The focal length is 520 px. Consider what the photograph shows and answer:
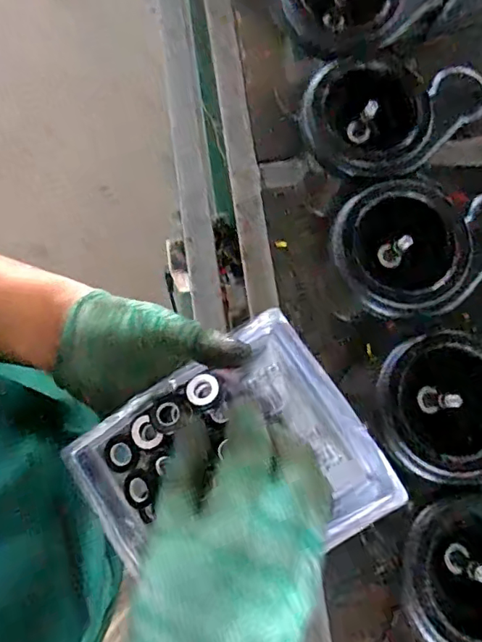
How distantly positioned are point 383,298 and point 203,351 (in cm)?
18.9

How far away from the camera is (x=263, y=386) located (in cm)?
37.0

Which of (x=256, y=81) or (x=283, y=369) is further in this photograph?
(x=256, y=81)

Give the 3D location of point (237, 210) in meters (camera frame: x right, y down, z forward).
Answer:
(-0.005, -0.140, 0.638)

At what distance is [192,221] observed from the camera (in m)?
0.636

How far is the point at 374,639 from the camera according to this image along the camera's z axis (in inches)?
22.12

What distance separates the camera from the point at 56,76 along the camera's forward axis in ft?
4.710

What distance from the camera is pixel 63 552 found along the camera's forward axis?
0.347 metres

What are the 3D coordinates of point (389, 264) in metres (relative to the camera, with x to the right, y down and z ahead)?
(0.138, -0.054, 0.483)

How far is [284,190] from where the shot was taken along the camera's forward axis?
637 millimetres

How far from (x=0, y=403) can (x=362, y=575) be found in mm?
431

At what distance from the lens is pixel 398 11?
1.545 feet

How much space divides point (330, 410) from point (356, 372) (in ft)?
0.815

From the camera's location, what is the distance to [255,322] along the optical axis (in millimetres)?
337

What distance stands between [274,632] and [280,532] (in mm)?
44

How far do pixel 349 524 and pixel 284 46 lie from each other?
524 mm

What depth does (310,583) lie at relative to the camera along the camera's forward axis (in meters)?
0.274

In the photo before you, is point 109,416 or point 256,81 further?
point 256,81

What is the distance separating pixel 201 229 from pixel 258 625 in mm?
462

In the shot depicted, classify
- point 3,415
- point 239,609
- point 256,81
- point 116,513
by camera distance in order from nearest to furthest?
point 239,609 < point 3,415 < point 116,513 < point 256,81

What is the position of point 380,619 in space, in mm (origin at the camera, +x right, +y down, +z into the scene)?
(140, 297, 563)

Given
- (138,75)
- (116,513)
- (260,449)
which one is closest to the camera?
(260,449)

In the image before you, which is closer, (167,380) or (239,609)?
(239,609)
